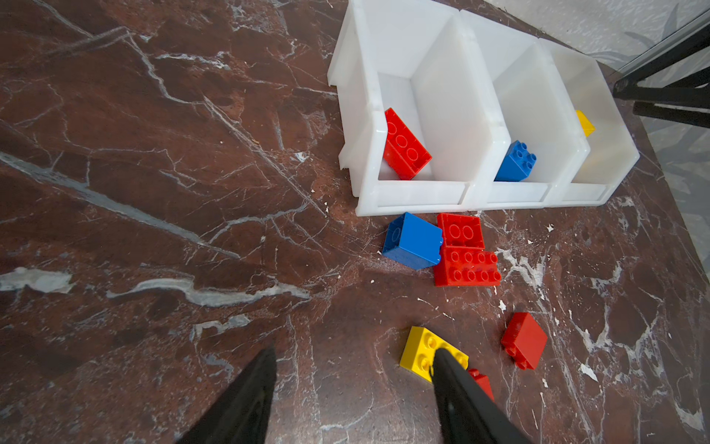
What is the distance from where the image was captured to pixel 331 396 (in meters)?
0.184

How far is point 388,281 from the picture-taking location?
0.226 meters

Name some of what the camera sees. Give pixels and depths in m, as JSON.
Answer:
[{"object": "loose yellow brick", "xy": [418, 347], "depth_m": 0.198}]

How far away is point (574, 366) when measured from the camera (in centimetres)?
27.7

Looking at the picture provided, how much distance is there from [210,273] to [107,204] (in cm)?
8.0

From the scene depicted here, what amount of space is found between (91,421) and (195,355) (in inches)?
2.12

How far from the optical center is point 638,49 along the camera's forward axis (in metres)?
0.581

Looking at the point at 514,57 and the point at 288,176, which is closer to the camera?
the point at 288,176

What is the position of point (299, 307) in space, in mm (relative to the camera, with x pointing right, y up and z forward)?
(-42, -63, 194)

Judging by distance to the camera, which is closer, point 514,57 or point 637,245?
point 514,57

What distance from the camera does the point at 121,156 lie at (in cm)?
18.0

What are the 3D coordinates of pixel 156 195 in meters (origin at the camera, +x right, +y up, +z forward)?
(-0.143, 0.016, 0.181)

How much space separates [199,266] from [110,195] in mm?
74

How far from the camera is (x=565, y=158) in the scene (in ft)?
0.872

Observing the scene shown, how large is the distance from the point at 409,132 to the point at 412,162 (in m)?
0.030

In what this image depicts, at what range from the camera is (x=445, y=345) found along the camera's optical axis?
20.6 centimetres

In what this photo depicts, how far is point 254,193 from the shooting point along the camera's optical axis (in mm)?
206

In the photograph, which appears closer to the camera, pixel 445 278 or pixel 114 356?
pixel 114 356
